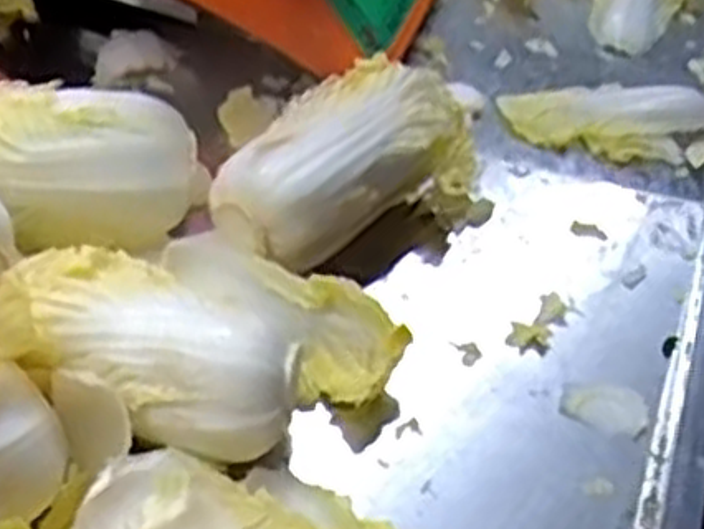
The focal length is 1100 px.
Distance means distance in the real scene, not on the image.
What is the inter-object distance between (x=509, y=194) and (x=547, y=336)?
0.10 m

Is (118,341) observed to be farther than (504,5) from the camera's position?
No

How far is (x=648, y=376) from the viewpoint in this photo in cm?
55.0

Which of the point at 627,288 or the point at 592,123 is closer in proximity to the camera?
the point at 627,288

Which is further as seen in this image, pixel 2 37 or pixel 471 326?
pixel 2 37

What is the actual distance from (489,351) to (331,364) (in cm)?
8.2

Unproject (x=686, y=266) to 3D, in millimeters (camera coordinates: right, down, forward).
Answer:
(178, 1, 595)

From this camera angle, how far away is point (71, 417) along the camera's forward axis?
17.55 inches

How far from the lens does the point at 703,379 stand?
53.4 centimetres

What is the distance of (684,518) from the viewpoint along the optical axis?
0.48 meters

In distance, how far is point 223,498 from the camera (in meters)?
0.45

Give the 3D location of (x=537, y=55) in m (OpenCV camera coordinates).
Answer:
(0.116, -0.131, 0.702)

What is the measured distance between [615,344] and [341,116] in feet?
0.59

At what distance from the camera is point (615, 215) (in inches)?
24.46

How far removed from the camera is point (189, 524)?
1.448 feet

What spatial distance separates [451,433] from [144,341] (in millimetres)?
154

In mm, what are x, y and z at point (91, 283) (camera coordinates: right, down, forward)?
(-112, 8, 470)

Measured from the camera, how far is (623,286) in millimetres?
588

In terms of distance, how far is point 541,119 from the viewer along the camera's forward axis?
2.142 feet

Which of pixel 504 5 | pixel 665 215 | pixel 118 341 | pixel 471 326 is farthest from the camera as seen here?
pixel 504 5

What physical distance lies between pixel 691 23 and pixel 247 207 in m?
0.37

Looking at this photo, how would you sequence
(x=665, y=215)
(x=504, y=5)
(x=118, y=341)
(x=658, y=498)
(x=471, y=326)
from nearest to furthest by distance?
(x=118, y=341) → (x=658, y=498) → (x=471, y=326) → (x=665, y=215) → (x=504, y=5)

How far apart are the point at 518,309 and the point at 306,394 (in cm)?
12.5
